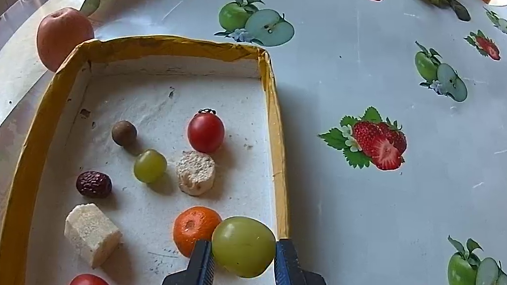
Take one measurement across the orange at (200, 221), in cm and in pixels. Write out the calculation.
Actual size ≈ 3.4 cm
Endpoints: (175, 243), (214, 210)
Size in pixels = √((214 - 175)² + (243 - 210)²) = 51 px
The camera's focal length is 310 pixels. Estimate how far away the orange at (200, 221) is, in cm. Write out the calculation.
Depth = focal length × actual size / size in pixels = 310 × 3.4 / 51 = 20.7 cm
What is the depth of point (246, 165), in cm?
24.9
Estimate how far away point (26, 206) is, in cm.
18.6
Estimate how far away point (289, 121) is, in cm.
27.9
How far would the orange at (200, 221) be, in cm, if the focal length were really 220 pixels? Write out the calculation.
Depth = focal length × actual size / size in pixels = 220 × 3.4 / 51 = 14.7 cm
